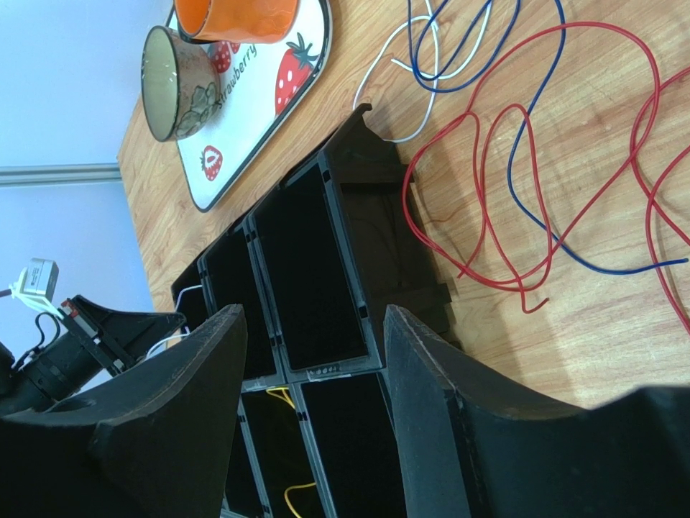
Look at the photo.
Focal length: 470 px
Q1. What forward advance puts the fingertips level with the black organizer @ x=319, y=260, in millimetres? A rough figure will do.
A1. 180 millimeters.

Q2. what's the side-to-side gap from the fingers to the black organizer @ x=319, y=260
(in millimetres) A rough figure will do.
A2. Right: 4 millimeters.

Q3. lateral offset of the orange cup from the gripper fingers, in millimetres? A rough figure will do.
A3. Left: 50 millimeters.

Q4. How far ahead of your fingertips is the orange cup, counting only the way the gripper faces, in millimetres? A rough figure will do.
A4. 337 millimeters.

